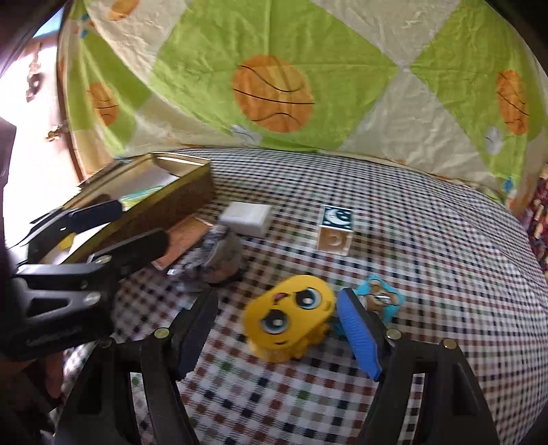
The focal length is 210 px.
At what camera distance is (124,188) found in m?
0.307

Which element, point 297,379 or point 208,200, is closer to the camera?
point 297,379

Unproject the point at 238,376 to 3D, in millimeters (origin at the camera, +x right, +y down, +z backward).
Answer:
(-25, 92, -114)

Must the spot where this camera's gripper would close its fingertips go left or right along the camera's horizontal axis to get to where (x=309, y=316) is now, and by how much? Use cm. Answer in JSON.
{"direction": "right", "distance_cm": 1.9}

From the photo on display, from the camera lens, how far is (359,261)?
190 mm

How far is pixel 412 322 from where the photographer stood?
0.136 metres

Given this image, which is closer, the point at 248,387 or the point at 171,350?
the point at 171,350

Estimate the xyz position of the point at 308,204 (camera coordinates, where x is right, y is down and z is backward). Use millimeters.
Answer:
(41, -40, -266)

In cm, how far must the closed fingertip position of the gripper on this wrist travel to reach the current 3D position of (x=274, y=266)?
6.0

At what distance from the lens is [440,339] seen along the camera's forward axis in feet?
0.387

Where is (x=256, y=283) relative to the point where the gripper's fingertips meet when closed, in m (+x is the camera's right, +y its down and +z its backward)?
(-0.018, 0.004, -0.044)

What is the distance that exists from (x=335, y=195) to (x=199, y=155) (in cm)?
31.9

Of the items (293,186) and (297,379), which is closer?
(297,379)

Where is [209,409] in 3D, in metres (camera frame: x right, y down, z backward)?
(-0.042, 0.110, -0.094)

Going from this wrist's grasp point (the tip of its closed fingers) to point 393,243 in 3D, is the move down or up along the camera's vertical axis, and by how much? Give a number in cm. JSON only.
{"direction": "up", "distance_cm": 2.8}

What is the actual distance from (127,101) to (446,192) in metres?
0.771

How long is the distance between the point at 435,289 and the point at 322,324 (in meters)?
0.132

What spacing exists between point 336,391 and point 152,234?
151 mm

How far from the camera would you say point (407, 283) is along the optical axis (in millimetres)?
165

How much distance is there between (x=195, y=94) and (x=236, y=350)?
458mm

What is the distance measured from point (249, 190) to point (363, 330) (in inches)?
10.09

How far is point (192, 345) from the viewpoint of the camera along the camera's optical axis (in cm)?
7.1

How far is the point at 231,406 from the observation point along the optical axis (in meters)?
0.097

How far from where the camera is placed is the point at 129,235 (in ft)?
0.601

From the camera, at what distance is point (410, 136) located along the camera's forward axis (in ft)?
1.004

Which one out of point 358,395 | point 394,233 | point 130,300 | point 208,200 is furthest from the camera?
point 208,200

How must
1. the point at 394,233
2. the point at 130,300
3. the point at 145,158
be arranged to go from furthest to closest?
the point at 145,158
the point at 394,233
the point at 130,300
